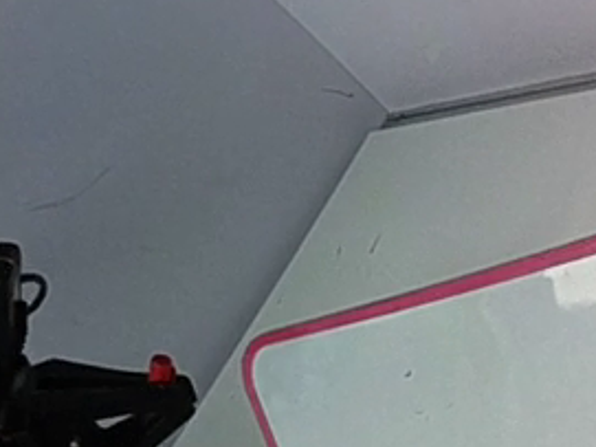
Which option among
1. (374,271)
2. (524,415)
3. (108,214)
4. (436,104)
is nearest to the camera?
(524,415)

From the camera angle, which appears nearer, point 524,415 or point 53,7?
point 524,415

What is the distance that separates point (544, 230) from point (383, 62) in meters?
0.409

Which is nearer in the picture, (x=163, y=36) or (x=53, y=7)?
(x=53, y=7)

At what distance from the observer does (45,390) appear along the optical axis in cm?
36.5

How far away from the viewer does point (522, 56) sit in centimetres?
80.5

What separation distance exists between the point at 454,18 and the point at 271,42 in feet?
0.874

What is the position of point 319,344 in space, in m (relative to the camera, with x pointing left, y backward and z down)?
(-0.010, -0.320, 0.052)

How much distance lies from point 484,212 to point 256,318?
0.333 metres

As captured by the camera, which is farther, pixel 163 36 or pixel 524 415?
pixel 163 36

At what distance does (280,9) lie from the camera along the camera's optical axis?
3.240ft

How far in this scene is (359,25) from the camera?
93.2 cm

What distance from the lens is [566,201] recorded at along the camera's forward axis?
0.641 meters

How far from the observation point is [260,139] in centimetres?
96.7

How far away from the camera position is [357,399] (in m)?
0.313

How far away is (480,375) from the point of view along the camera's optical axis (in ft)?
0.887

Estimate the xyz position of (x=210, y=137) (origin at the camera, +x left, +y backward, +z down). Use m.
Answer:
(0.109, -0.931, -0.107)

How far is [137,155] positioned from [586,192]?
51.2 centimetres

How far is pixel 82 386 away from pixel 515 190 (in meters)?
0.474

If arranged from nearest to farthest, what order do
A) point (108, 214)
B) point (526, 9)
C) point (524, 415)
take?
point (524, 415) < point (526, 9) < point (108, 214)

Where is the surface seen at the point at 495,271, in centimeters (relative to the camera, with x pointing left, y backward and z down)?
(-6.9, -25.7, 1.7)

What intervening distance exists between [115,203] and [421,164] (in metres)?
0.360

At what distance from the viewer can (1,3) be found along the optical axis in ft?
2.600
